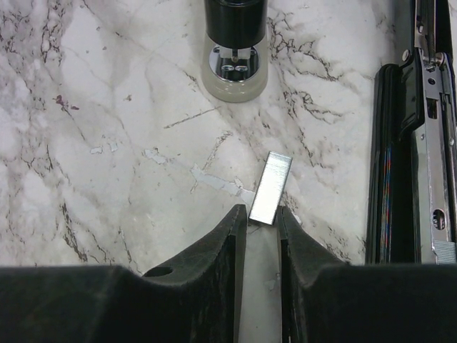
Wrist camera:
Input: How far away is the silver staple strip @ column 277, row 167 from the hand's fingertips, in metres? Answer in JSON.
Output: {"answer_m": 0.026}
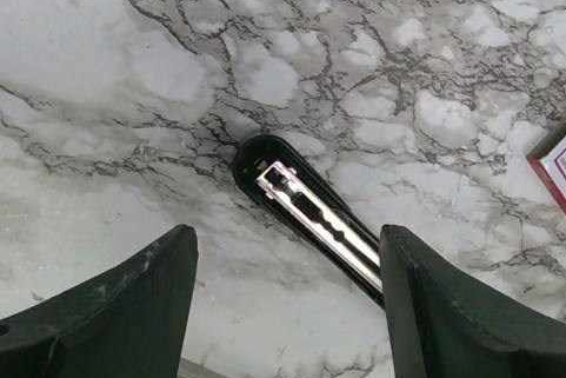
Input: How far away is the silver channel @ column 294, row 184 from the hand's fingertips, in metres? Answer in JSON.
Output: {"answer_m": 0.065}
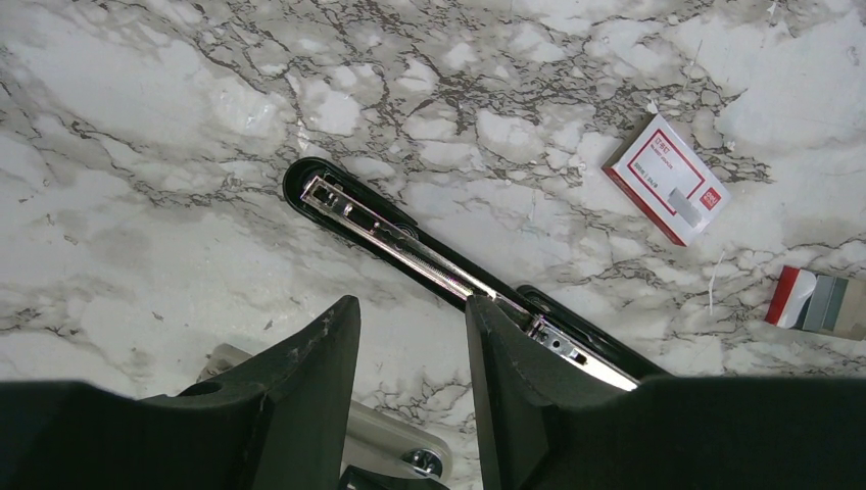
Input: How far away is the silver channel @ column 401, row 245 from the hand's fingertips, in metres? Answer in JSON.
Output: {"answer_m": 0.068}
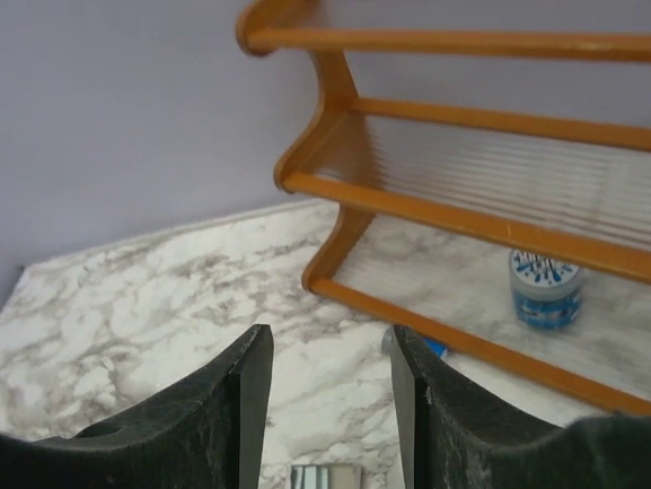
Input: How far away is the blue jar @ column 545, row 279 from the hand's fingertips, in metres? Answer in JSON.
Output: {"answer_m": 0.329}
